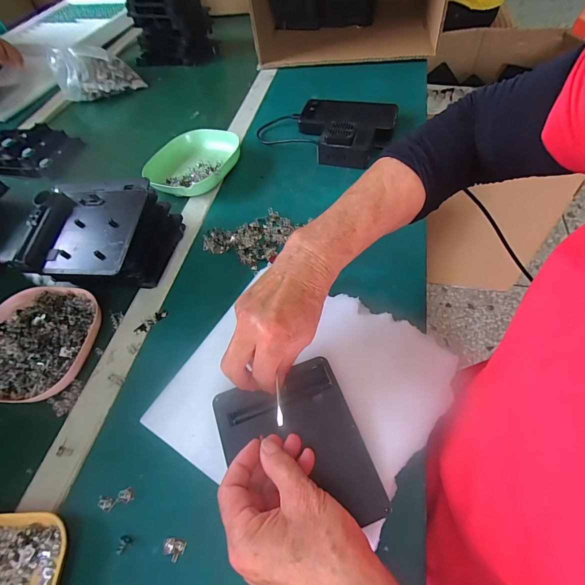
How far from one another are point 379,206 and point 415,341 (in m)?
0.14

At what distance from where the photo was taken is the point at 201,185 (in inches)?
18.82

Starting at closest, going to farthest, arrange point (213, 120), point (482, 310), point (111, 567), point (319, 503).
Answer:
point (319, 503) → point (111, 567) → point (213, 120) → point (482, 310)

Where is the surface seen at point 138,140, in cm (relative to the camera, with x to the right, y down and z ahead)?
(-28.1, -27.8, 61.2)

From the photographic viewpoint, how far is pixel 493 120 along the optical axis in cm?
27.7

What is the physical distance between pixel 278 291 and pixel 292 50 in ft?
2.24

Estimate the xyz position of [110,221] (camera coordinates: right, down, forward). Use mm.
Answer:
(-201, -78, 371)

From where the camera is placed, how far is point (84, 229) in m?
0.37

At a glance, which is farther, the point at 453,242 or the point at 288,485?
the point at 453,242

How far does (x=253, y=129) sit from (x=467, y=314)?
37.55 inches

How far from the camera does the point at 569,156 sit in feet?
0.78

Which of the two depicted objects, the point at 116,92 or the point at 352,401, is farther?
the point at 116,92

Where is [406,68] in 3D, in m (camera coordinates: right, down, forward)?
(0.233, -0.456, 0.682)

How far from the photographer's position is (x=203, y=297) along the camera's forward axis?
0.40 meters

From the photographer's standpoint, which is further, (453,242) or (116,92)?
(453,242)

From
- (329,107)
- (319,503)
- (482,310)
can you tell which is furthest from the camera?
(482,310)

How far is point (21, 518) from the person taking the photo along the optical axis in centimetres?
27.5

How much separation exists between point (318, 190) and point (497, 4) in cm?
126.1

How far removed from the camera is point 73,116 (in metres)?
0.67

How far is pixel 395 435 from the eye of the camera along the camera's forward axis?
288mm

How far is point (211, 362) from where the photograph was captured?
34.0 centimetres

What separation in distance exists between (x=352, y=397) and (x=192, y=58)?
0.82 metres

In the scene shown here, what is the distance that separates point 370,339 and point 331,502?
16.4cm
